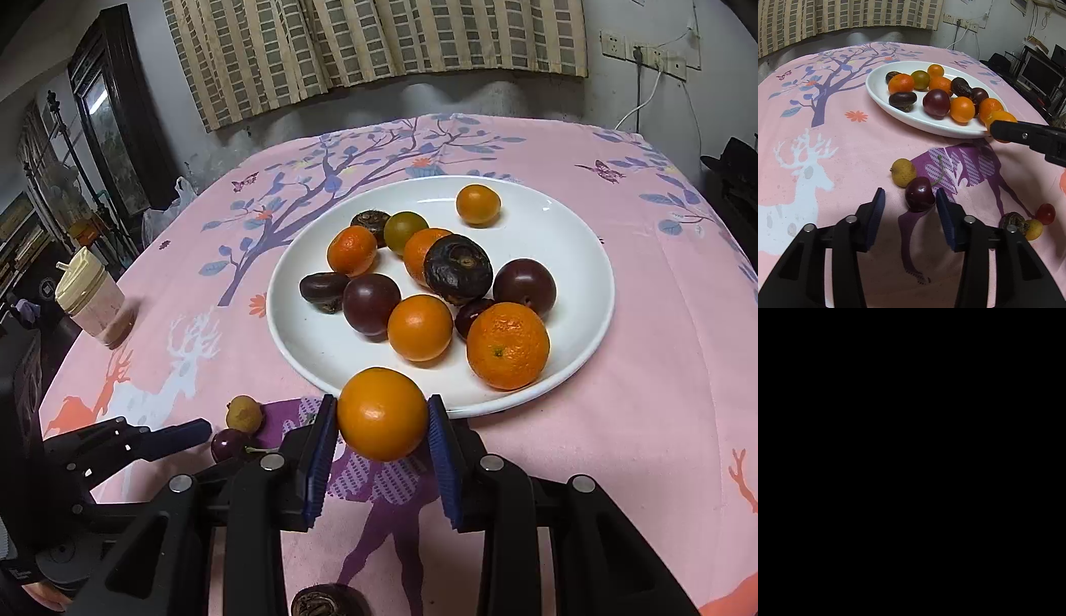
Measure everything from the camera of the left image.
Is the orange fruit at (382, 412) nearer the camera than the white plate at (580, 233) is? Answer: Yes
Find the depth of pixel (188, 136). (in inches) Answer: About 46.4 inches
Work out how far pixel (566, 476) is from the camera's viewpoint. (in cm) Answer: About 12.3 centimeters
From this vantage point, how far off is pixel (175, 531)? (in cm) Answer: About 4.2 centimeters
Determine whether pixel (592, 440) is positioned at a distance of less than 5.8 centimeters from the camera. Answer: No
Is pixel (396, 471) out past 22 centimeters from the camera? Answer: No
